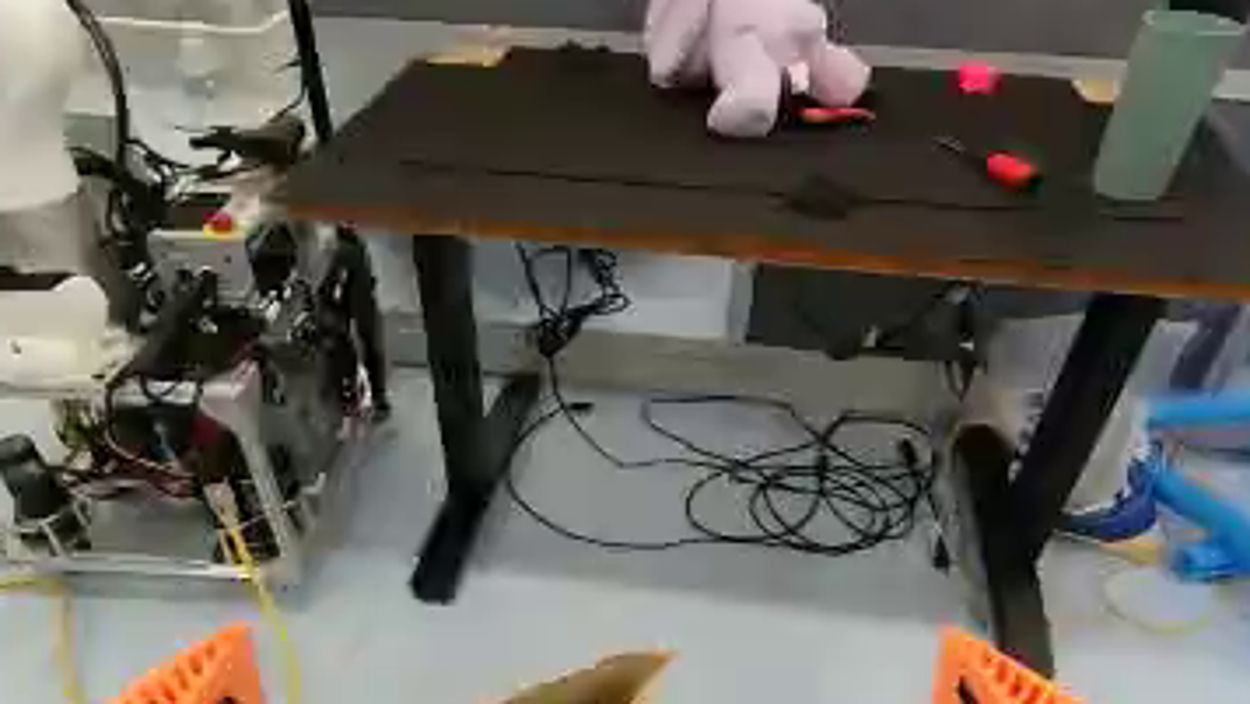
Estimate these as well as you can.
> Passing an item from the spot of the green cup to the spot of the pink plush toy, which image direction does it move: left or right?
left
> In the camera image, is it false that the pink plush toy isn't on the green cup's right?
no
